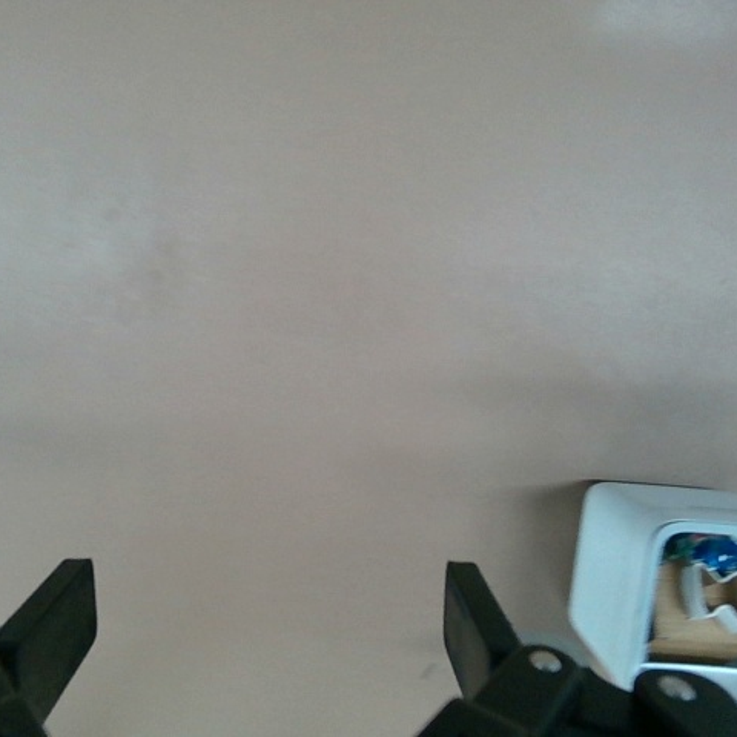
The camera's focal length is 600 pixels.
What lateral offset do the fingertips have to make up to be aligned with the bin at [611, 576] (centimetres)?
24.7 cm right.
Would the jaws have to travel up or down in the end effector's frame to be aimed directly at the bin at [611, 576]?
Down.
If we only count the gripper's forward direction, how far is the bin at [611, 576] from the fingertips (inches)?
11.3 in.
